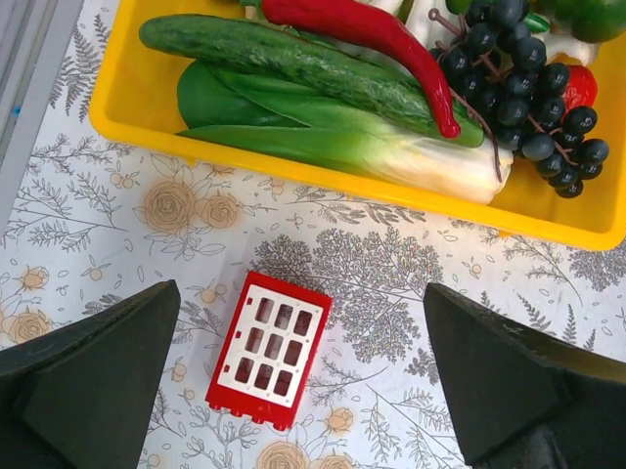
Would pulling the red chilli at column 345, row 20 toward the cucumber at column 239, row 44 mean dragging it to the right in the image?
No.
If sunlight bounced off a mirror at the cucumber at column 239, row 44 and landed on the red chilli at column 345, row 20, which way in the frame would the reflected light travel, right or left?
Right.
